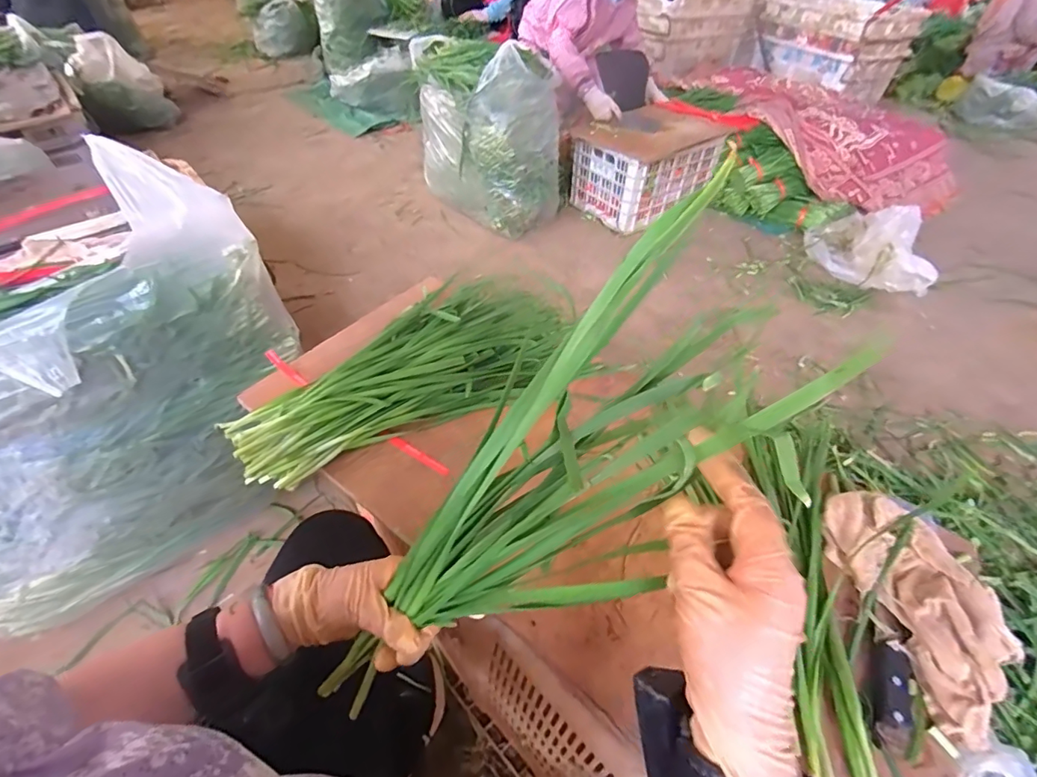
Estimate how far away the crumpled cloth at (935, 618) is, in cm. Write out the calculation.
Edges: (830, 496), (989, 740)
Physical size ≈ 30.1 cm
Apparent size = √((989 − 830)² + (740 − 496)²) = 291 px
Focal length ≈ 480 px
Depth = focal length × physical size / apparent size = 480 × 30.1 / 291 = 49.6 cm
